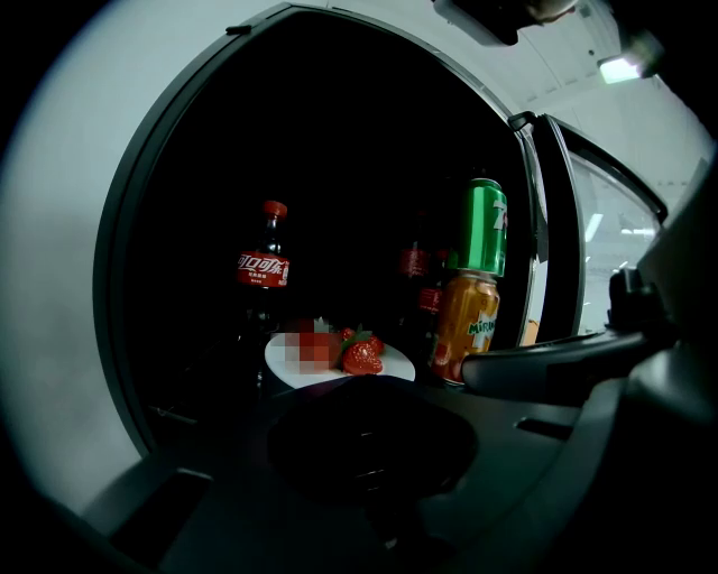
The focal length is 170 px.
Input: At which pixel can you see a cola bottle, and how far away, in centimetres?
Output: (264, 280), 15.2 centimeters
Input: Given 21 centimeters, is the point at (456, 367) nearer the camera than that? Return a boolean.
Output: true
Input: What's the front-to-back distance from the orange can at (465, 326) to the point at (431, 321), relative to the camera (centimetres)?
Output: 6.0
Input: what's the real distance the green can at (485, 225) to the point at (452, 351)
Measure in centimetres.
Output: 13.0
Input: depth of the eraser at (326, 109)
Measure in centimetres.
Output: not in frame
